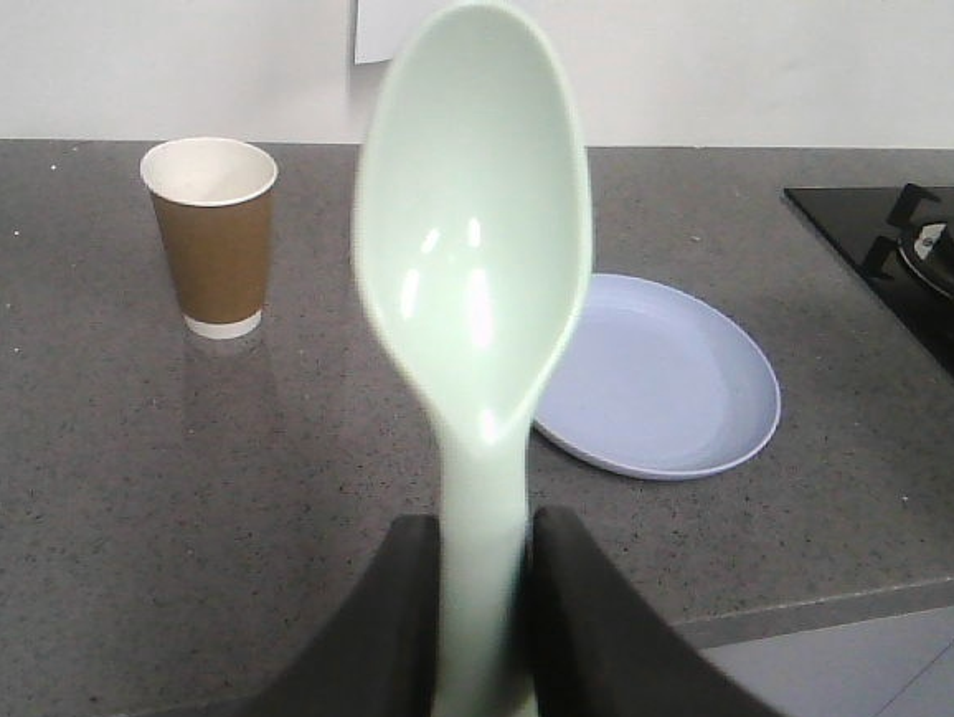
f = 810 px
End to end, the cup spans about 0.15 m.
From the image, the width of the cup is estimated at 0.07 m.
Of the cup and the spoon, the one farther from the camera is the cup.
